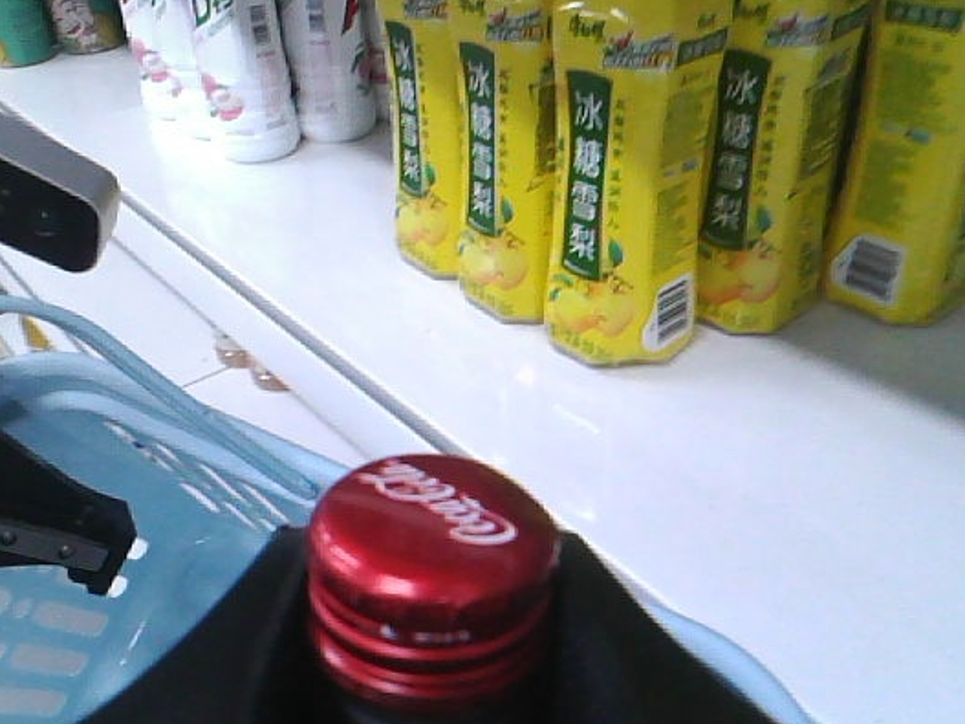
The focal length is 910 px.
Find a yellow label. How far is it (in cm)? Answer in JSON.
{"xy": [639, 39], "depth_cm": 32.7}
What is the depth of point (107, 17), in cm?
95.6
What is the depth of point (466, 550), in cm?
9.2
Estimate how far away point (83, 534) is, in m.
0.261
